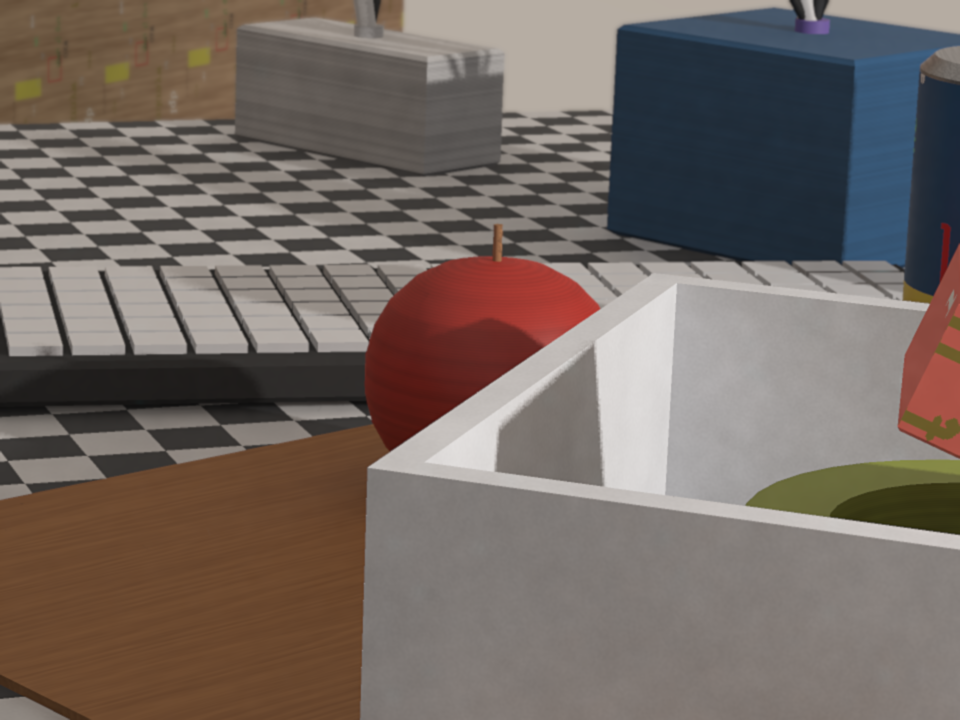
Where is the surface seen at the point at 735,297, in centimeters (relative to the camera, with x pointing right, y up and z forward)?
(6.5, 1.6, 74.6)

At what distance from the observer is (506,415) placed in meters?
0.629

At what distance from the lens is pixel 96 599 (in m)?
0.723

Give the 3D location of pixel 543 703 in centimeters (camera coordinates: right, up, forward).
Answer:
(1.2, -6.7, 57.6)

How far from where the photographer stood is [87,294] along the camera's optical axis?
3.172ft

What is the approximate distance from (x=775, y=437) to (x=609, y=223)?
446mm

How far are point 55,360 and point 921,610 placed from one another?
0.409 metres

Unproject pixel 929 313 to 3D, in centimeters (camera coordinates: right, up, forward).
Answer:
(9.7, 1.0, 63.6)

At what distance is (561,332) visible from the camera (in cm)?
79.1

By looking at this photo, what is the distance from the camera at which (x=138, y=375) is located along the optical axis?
89.6cm

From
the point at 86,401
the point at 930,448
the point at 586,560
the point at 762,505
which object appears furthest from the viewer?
the point at 86,401

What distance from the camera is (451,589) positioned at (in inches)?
22.73

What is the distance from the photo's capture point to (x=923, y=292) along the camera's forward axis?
837mm

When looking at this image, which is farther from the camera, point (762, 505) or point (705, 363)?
point (705, 363)

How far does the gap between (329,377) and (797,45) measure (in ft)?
1.002

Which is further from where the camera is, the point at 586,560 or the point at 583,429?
the point at 583,429

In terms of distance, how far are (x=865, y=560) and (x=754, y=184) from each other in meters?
0.599

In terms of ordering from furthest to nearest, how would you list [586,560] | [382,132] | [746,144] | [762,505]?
[382,132]
[746,144]
[762,505]
[586,560]

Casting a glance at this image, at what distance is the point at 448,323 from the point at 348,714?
16.3cm

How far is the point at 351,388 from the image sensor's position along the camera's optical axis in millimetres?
911

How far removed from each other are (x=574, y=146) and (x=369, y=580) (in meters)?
0.819

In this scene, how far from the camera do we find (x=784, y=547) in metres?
0.552
